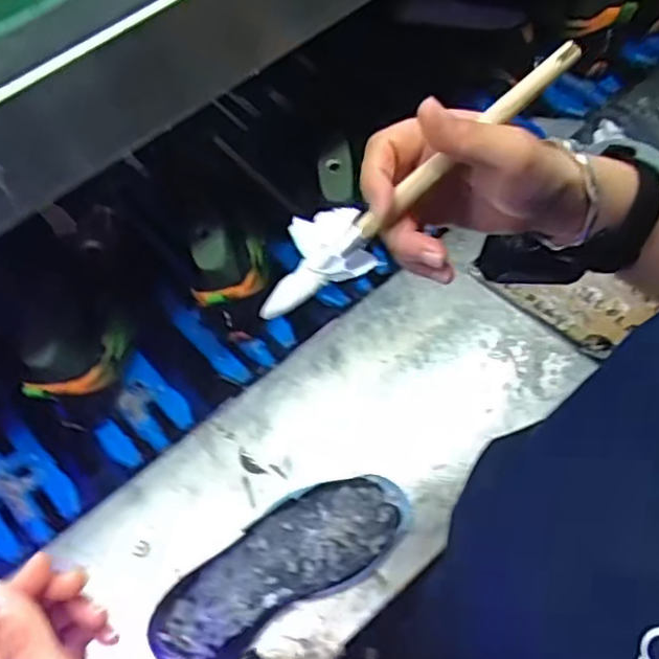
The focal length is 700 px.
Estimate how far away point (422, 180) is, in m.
0.33
